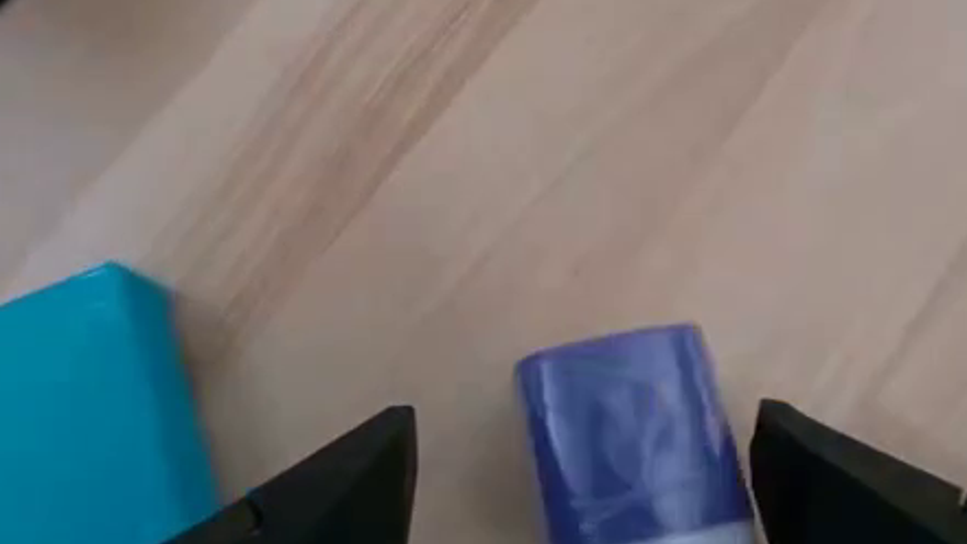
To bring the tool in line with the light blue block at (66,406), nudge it left.
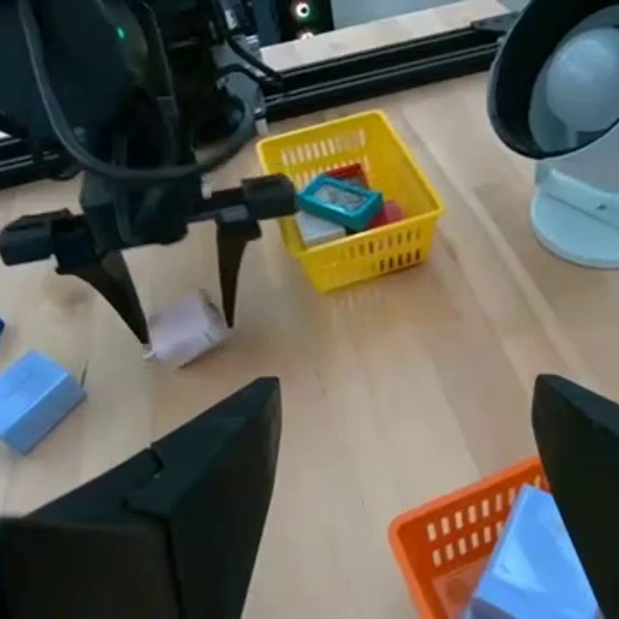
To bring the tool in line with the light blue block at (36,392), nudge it left.
